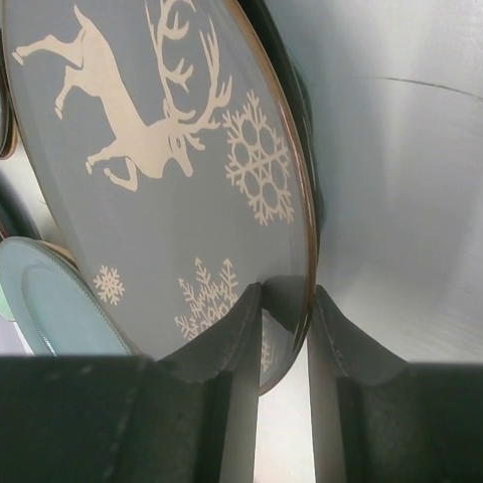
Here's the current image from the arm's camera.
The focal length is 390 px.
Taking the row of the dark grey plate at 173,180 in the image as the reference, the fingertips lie below it.
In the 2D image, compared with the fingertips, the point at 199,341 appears lower.
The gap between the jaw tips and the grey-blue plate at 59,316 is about 29 cm.
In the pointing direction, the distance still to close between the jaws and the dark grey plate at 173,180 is 5 cm.
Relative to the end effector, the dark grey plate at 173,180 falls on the left.
